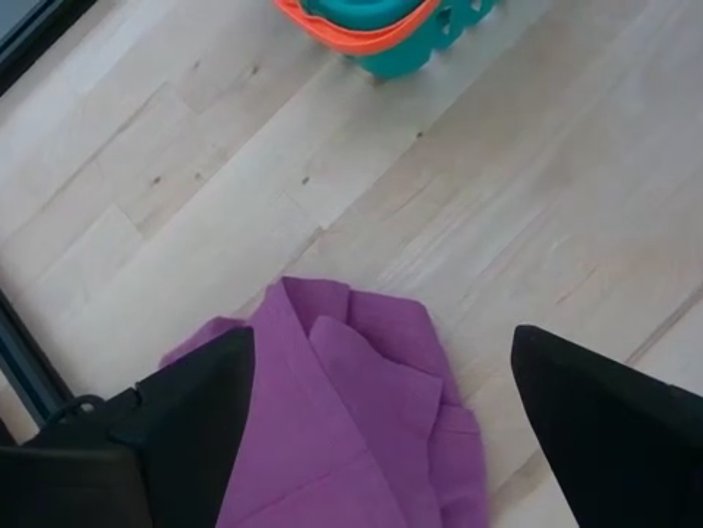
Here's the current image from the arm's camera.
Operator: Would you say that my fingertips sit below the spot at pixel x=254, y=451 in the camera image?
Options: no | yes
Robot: no
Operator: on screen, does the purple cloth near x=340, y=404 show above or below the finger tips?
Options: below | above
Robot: below
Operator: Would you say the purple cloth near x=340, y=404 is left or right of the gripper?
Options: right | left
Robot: left
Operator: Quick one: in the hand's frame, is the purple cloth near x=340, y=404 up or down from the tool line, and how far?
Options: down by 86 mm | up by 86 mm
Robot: down by 86 mm
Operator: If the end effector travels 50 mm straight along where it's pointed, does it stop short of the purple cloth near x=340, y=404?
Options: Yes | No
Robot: Yes
